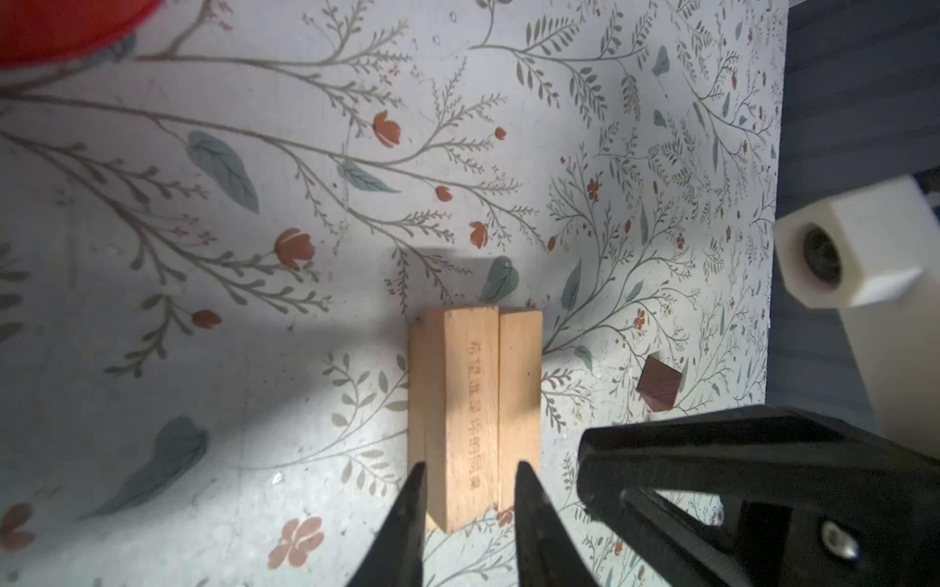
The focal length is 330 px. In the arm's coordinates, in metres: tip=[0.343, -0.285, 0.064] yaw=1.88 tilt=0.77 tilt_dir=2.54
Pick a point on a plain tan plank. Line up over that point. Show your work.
Plain tan plank: pixel (520, 323)
Spot straight below the gripper: (392, 426)
Offset right in the image ≈ 0.041 m
Offset up in the image ≈ 0.038 m
Image right, in the arm's axes = (cos(yaw), sin(yaw)) = (cos(1.88), sin(1.88)) = (-0.304, 0.953)
Image up, in the arm's axes = (-sin(yaw), cos(yaw)) = (-0.953, -0.304)
Move = offset right × image right + offset up × image up = 0.041 × (-0.304, 0.953) + 0.038 × (-0.953, -0.304) = (-0.049, 0.028) m
Target = tip + move = (0.343, -0.285) + (-0.049, 0.028) = (0.294, -0.257) m
Length of the move = √((-0.049)² + 0.028²) = 0.056 m
Already lined up (within 0.02 m)? 0.056 ≥ 0.02, so no
